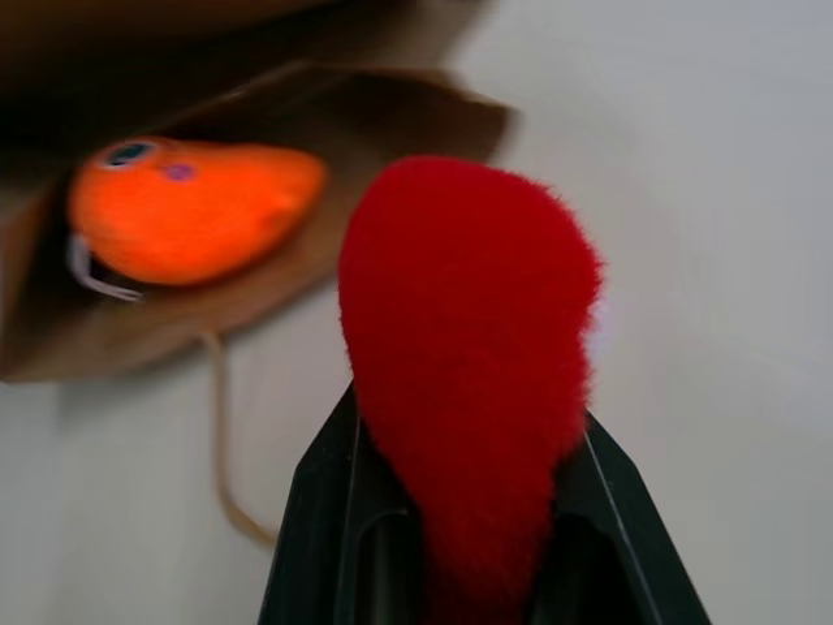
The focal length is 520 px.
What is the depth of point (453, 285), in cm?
6.1
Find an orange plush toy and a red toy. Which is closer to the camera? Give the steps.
Orange plush toy: pixel (169, 211), depth ≈ 18.2 cm
Red toy: pixel (470, 279), depth ≈ 6.1 cm
Depths: 6.1 < 18.2
Closer: red toy
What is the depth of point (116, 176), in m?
0.18
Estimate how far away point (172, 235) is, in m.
0.18
